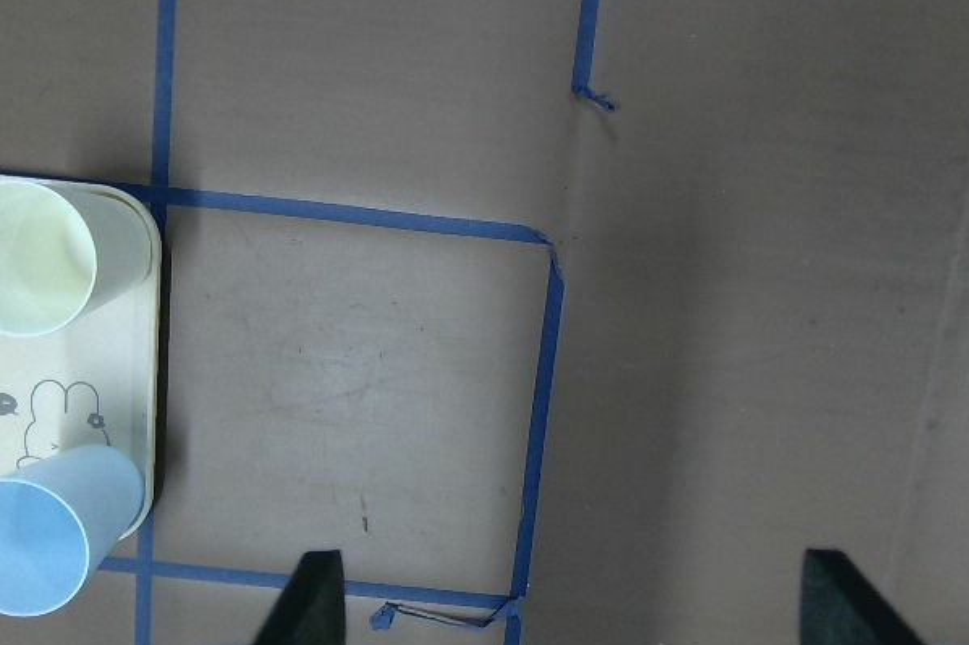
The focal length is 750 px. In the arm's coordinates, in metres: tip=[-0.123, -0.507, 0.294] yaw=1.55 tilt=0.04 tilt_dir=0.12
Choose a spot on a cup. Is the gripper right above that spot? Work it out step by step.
Cup: at (70, 503)
Going straight down, the gripper lands at: (539, 318)
Gap right in the picture ≈ -0.253 m
Gap up in the picture ≈ -0.086 m
Picture right, in the arm's axes = (cos(yaw), sin(yaw)) = (cos(1.55), sin(1.55)) = (0.021, 1.000)
Picture up, in the arm's axes = (-sin(yaw), cos(yaw)) = (-1.000, 0.021)
Move = gap right × picture right + gap up × picture up = -0.253 × (0.021, 1.000) + (-0.086) × (-1.000, 0.021) = (0.081, -0.255) m
New position = tip + move = (-0.123, -0.507) + (0.081, -0.255) = (-0.042, -0.762) m
Distance to move = √(0.081² + (-0.255)²) = 0.268 m
Lined up (within 0.02 m)? 0.268 ≥ 0.02, so no
